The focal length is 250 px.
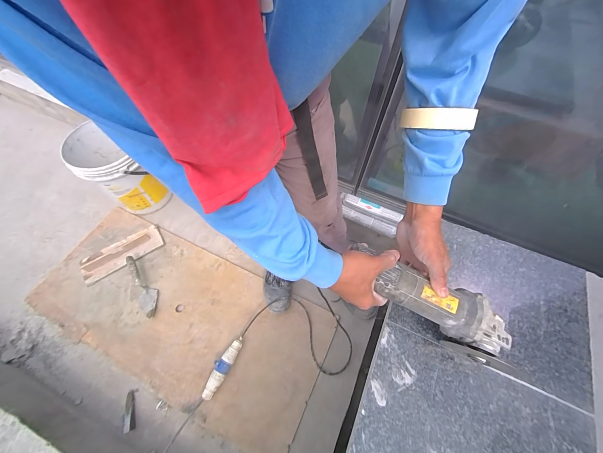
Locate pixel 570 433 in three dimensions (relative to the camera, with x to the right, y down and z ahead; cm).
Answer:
(40.6, 31.2, 38.4)

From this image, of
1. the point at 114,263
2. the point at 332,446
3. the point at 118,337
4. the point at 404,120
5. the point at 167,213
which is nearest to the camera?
the point at 404,120

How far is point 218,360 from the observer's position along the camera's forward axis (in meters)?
0.95

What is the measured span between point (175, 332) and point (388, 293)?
946 millimetres

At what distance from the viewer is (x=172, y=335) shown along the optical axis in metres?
1.00

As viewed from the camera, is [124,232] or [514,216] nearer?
[514,216]

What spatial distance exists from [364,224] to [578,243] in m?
0.65

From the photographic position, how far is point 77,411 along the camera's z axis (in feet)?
2.88

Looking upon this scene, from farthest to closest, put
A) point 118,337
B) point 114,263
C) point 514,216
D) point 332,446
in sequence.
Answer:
point 114,263, point 118,337, point 332,446, point 514,216

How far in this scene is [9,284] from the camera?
1115 mm

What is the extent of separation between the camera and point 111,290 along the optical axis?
1076mm

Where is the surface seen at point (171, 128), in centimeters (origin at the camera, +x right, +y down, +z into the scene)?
(-9.6, -7.2, 18.7)

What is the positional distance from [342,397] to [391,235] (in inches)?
24.56

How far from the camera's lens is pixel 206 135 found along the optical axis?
20.1cm

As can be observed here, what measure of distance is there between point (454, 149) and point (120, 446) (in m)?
1.25

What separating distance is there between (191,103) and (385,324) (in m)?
0.44

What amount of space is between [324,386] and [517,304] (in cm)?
71.7

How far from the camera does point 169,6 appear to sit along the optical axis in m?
0.13

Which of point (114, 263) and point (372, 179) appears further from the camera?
point (114, 263)

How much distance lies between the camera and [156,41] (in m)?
0.14

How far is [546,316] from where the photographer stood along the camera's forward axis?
46.2cm

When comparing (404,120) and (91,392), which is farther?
(91,392)

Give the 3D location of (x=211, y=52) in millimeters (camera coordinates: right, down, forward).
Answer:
(-55, -105, 154)
